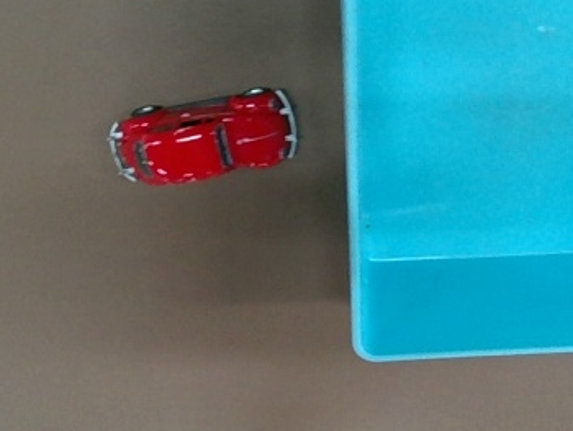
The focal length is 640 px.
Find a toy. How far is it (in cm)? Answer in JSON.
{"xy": [195, 141], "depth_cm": 37.8}
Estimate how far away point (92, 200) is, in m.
0.44
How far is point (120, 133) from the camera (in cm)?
39.9
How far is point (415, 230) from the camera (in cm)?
44.2
